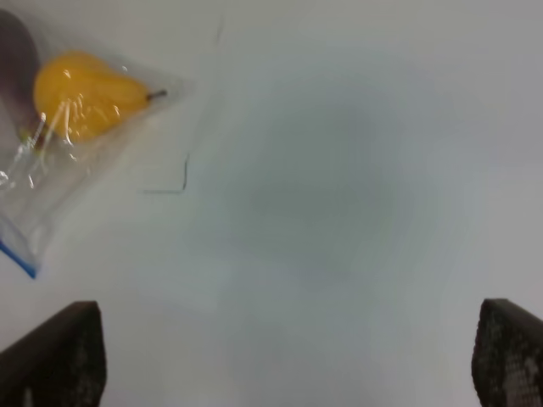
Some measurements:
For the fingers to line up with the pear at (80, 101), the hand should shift 7 inches left.
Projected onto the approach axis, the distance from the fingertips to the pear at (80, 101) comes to 15 inches.
